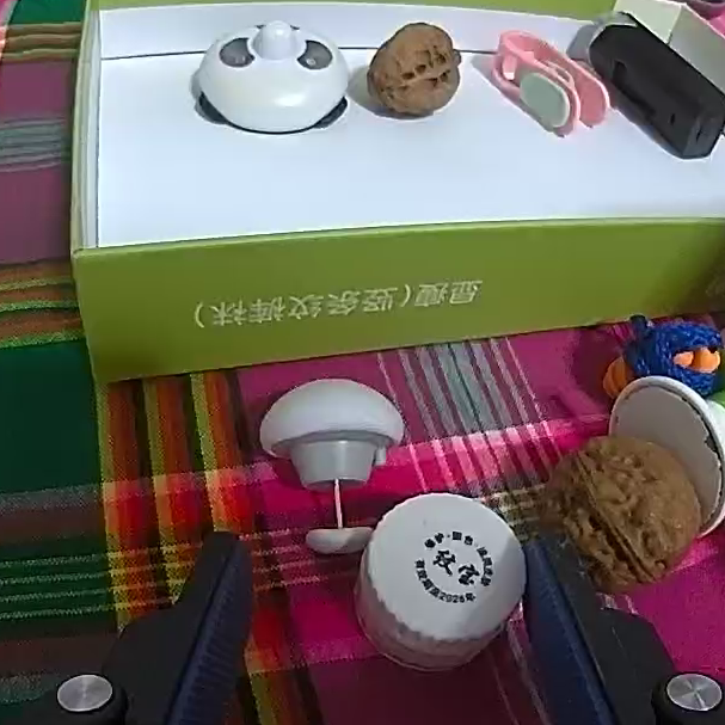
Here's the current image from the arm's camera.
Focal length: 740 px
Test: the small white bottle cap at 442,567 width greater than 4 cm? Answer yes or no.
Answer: No
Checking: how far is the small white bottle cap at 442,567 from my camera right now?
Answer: 0.115 m
